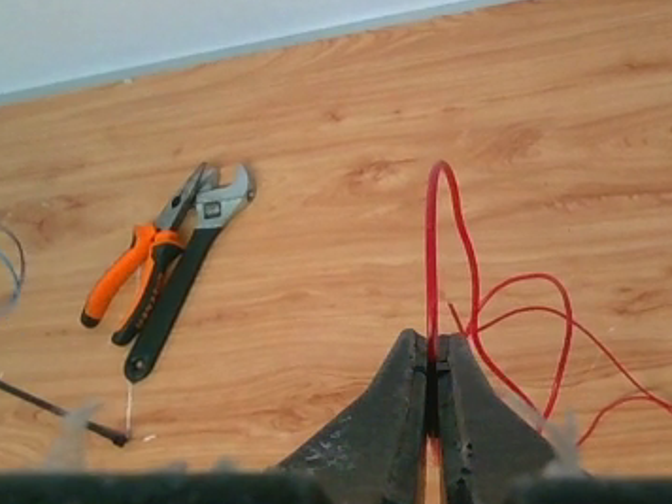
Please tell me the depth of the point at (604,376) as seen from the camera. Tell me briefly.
Roughly 17 inches.
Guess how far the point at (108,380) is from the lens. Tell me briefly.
The camera is 23 inches from the point at (108,380).
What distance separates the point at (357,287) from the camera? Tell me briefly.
About 21 inches.
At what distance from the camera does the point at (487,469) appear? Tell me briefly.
Depth: 3 inches.
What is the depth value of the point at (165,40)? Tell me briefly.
Maybe 29 inches.
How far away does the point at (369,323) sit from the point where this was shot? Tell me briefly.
Its depth is about 21 inches.
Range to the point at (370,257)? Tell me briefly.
It's about 22 inches away.
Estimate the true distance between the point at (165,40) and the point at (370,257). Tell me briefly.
Best guess: 13 inches.
